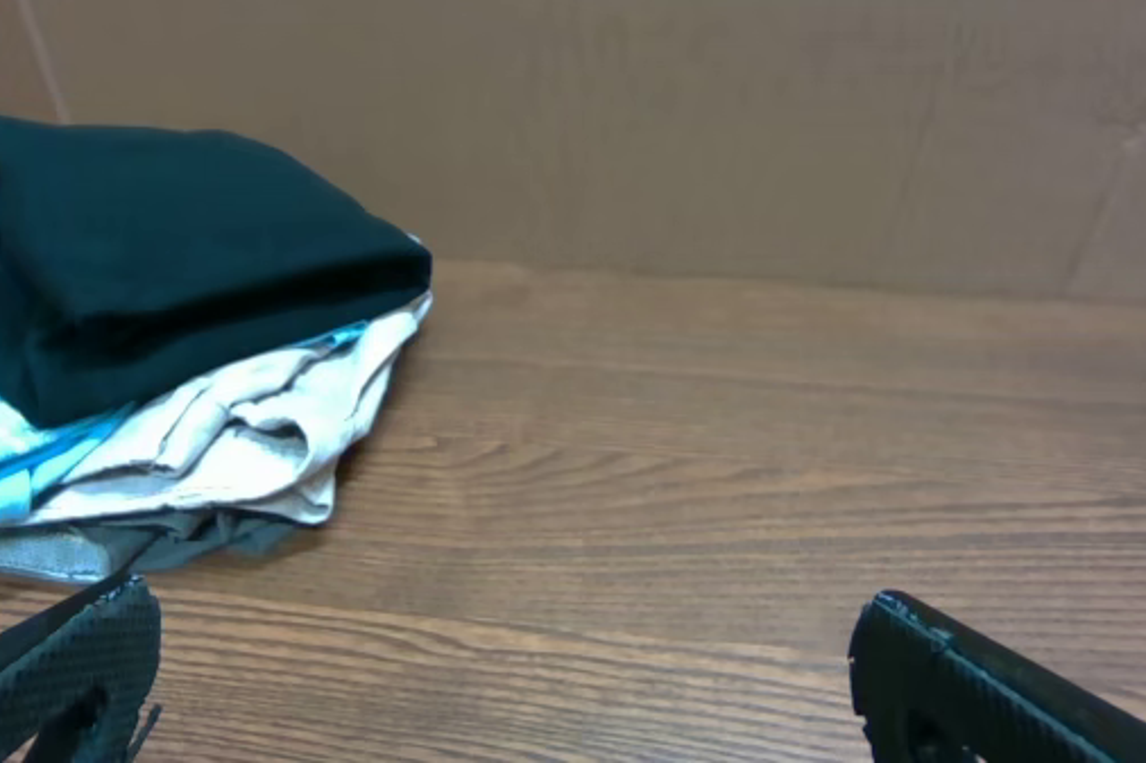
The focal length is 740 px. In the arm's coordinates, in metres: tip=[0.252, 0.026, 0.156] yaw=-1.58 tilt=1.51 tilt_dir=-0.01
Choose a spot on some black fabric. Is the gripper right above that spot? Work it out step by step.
Black fabric: at (184, 254)
Going straight down, the gripper lands: below the picture
Offset right in the picture ≈ -0.147 m
Offset up in the picture ≈ 0.248 m
Picture right, in the arm's axes = (cos(yaw), sin(yaw)) = (cos(-1.58), sin(-1.58)) = (-0.009, -1.000)
Picture up, in the arm's axes = (-sin(yaw), cos(yaw)) = (1.000, -0.009)
Move = offset right × picture right + offset up × picture up = -0.147 × (-0.009, -1.000) + 0.248 × (1.000, -0.009) = (0.249, 0.145) m
Target = tip + move = (0.252, 0.026) + (0.249, 0.145) = (0.501, 0.171) m
Distance to move = √(0.249² + 0.145²) = 0.288 m
Lined up (within 0.02 m)? 0.288 ≥ 0.02, so no
